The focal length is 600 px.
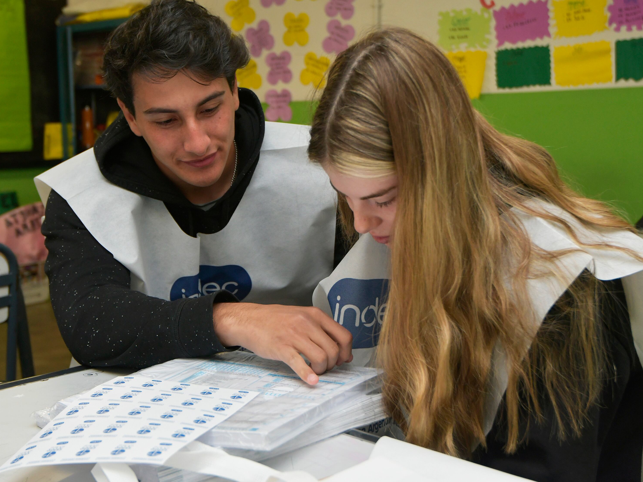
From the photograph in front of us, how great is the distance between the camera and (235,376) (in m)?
0.83

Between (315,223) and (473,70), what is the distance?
1.17 metres

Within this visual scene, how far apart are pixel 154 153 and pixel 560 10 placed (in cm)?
148

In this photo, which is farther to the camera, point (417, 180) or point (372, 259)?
point (372, 259)

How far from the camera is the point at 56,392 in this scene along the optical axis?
0.95m

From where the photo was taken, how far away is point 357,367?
88cm

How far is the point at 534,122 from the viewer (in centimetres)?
215

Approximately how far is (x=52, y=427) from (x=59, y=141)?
3554 millimetres

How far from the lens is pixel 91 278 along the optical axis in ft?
3.70

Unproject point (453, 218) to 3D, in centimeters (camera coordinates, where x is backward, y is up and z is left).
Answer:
(-76, 3, -17)

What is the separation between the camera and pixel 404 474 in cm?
58

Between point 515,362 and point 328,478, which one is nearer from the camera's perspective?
point 328,478

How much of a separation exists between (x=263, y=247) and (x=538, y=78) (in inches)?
49.6

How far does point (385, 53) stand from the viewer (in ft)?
2.50

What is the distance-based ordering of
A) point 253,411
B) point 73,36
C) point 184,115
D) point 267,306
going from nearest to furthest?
point 253,411 < point 267,306 < point 184,115 < point 73,36

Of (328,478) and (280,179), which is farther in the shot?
(280,179)

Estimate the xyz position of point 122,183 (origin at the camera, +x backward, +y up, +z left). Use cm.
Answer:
(-127, 12, 42)

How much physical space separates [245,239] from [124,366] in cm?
47

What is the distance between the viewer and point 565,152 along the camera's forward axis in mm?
2103

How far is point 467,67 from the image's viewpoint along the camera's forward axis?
7.41 ft

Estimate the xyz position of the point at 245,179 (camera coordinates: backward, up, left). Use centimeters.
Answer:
(-140, 14, 18)

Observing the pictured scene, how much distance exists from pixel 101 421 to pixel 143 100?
0.73 meters

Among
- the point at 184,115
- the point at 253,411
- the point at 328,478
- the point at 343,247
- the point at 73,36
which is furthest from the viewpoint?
the point at 73,36
